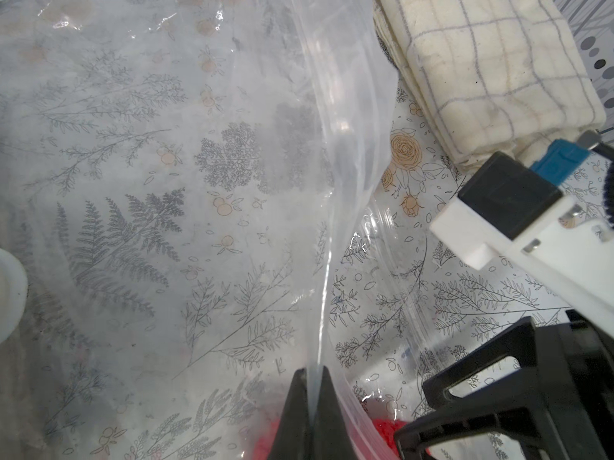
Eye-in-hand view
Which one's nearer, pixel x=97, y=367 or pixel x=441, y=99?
pixel x=97, y=367
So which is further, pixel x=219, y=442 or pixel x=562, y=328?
pixel x=219, y=442
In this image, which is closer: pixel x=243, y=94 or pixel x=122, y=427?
pixel x=122, y=427
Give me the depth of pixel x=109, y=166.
197 mm
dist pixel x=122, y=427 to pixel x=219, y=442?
59 mm
